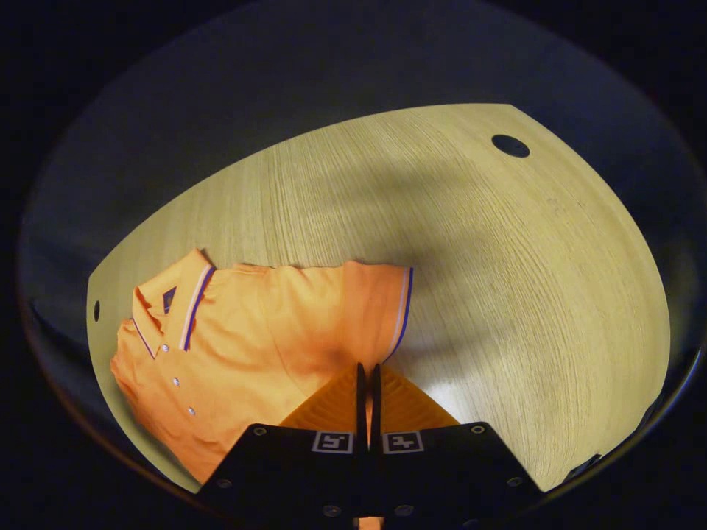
[request] How far away does the surface at (558, 303) sit from the point where this was shot? No need to be exact.
[reply] 153mm
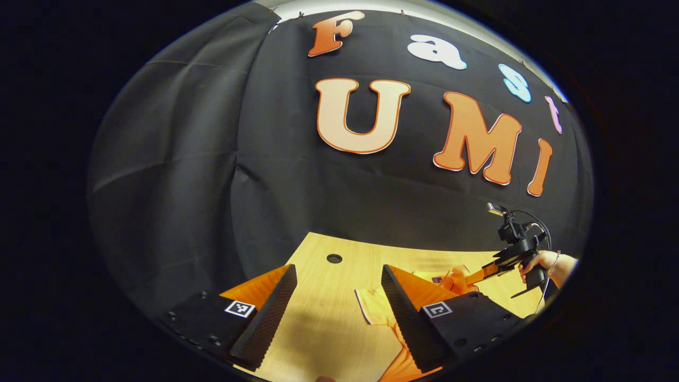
[request] How far away does the surface at (258, 313) sit from the point where this was shot? No need to be exact.
[reply] 65mm
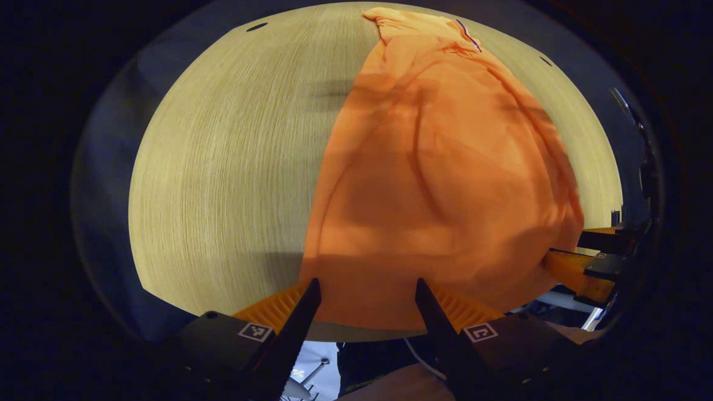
[request] How far away does the surface at (258, 149) sit from the point where this was shot? No need to be exact.
[reply] 156mm
